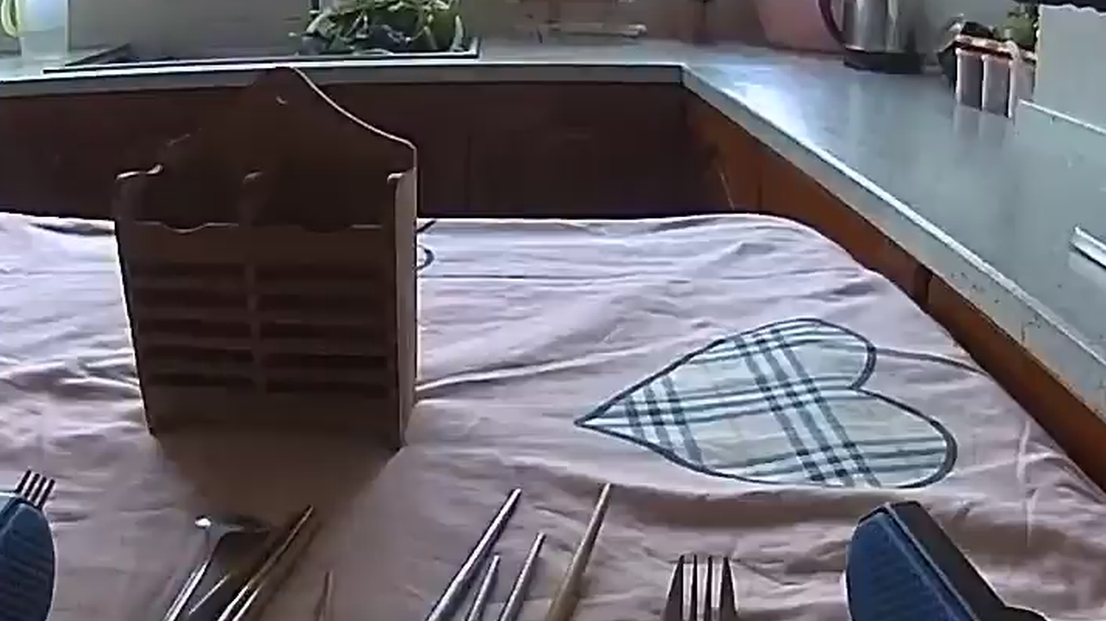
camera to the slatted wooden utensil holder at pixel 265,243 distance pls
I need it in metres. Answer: The depth is 0.455 m.
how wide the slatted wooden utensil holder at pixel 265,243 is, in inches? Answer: Best guess: 5.9 in.
